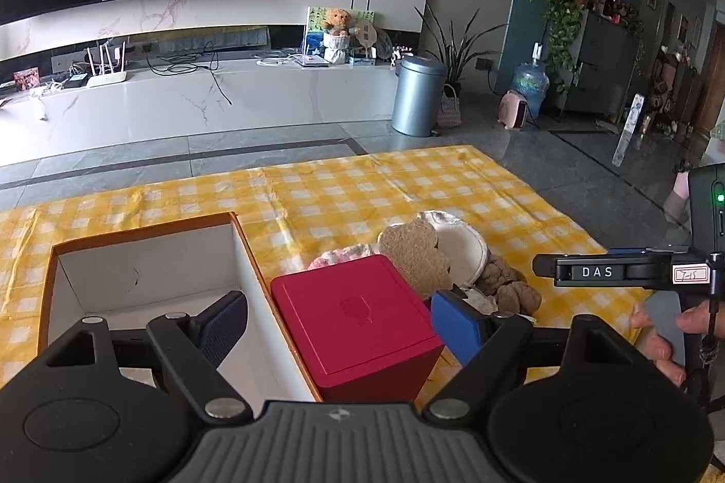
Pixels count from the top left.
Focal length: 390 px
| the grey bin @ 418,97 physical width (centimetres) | 23.5 |
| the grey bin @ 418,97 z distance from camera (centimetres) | 188.7 |
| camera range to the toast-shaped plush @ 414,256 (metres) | 0.461 |
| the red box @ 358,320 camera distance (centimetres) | 30.0 |
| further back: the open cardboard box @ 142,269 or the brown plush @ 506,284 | brown plush |
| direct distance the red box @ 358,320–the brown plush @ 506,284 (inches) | 10.3 |
